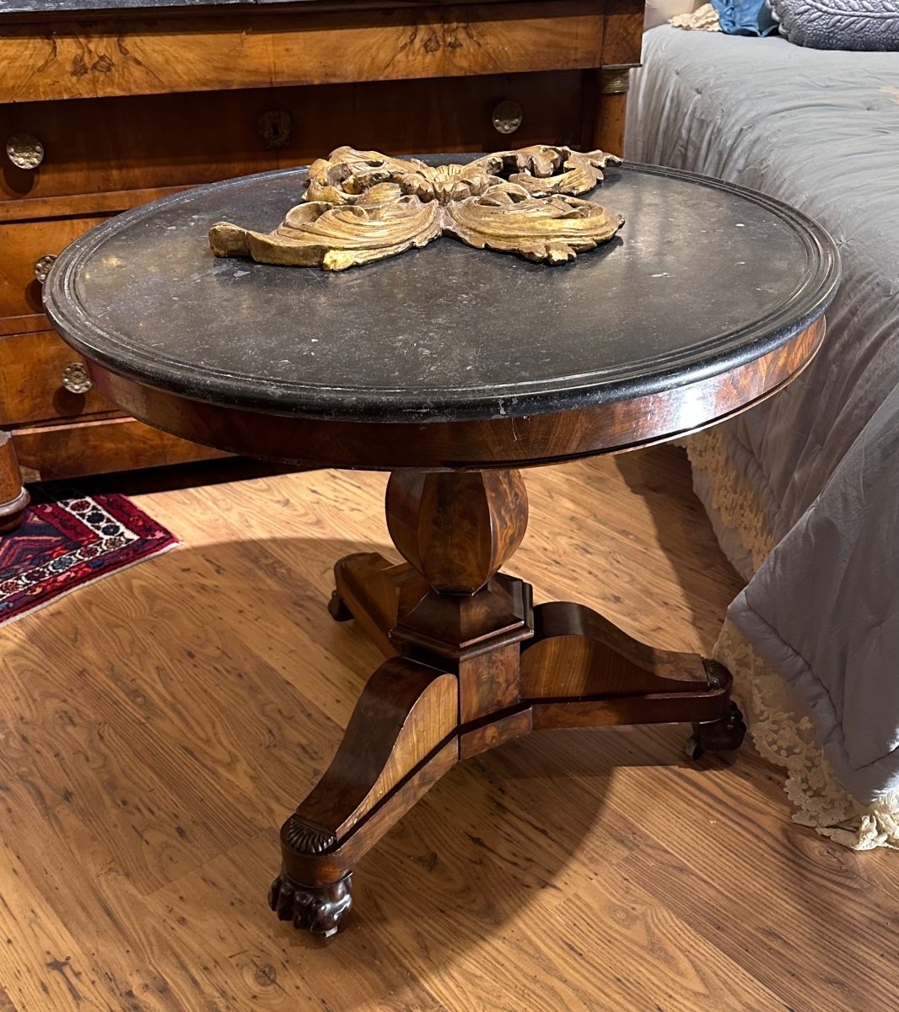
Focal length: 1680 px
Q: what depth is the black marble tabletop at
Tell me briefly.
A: Approximately 1.73 m.
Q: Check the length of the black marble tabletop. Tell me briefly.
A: About 0.80 m, I think.
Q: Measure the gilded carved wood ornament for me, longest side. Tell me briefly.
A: Somewhere around 0.48 m.
